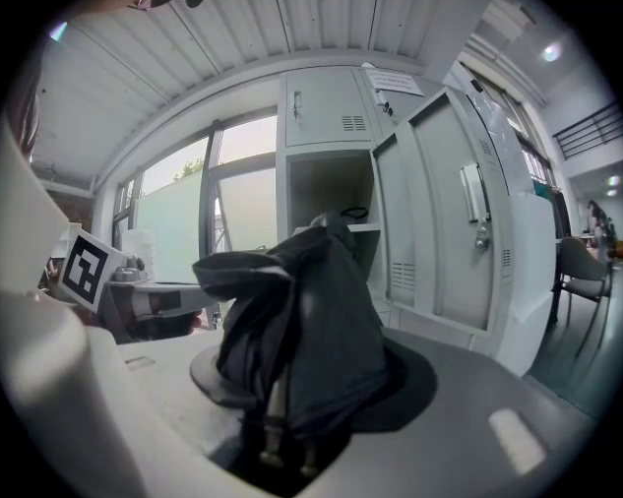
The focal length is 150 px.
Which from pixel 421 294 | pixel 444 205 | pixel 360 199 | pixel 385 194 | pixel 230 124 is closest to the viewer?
pixel 444 205

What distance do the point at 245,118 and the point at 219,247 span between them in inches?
54.41

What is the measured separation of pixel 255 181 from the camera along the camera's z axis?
1.204 metres

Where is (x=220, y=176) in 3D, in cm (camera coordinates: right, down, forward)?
(-85.5, -68.3, 119.5)

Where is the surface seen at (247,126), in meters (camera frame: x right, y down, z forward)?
(-0.664, -1.271, 1.210)

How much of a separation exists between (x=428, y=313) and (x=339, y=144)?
18.46 inches

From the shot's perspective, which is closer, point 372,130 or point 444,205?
point 444,205

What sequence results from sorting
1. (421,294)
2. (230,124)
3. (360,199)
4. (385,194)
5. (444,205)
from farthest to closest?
(230,124), (360,199), (385,194), (421,294), (444,205)

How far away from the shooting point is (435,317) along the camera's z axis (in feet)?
0.696

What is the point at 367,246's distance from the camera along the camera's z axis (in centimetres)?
56.0

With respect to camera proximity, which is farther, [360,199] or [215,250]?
[215,250]

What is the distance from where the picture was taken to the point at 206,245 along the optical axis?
3.732ft

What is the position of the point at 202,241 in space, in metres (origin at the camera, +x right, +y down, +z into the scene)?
(-0.953, -0.064, 1.127)

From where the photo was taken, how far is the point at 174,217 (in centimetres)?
125.6

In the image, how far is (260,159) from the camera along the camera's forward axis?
3.790 feet

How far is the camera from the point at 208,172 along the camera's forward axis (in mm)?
1165

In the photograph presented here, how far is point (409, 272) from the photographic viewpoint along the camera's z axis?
291 mm

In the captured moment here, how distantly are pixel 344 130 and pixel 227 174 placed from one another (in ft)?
4.111

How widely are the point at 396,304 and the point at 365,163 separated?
434 mm

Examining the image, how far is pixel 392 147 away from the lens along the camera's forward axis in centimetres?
29.4

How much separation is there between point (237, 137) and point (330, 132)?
142.2 cm

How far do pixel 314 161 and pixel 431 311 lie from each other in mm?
478

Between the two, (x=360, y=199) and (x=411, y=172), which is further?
(x=360, y=199)
